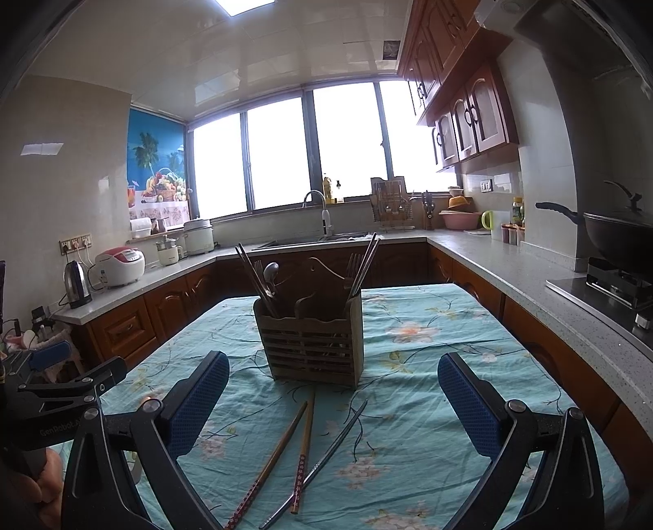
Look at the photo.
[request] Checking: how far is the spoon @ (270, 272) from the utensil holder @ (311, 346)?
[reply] 14.3 cm
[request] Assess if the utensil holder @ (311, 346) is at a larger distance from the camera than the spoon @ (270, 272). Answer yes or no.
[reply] No
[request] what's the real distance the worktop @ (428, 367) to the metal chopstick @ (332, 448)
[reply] 20.4 cm
